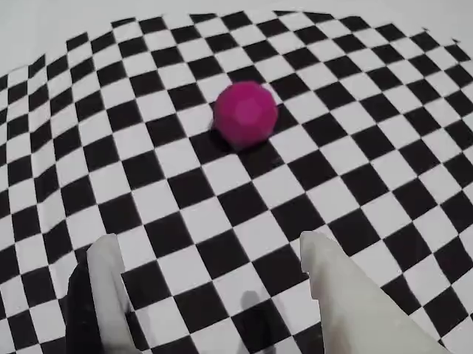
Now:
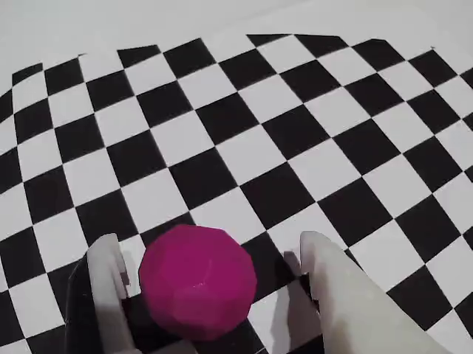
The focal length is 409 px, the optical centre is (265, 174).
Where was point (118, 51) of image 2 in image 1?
[190, 15]
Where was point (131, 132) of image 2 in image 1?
[202, 54]
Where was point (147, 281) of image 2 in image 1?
[221, 103]
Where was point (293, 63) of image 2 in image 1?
[300, 25]
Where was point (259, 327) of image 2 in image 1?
[278, 147]
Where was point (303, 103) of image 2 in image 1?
[306, 45]
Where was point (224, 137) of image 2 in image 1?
[259, 59]
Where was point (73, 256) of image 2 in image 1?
[164, 113]
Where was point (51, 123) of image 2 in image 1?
[146, 48]
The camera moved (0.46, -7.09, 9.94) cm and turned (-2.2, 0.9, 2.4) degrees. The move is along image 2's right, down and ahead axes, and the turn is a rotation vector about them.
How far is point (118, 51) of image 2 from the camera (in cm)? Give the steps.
Match in image 1: (190, 15)
Lens distortion: too large to triangulate
Depth: about 18.0 cm
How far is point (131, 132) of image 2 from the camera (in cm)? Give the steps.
Match in image 1: (202, 54)
Lens distortion: too large to triangulate
Depth: about 15.6 cm
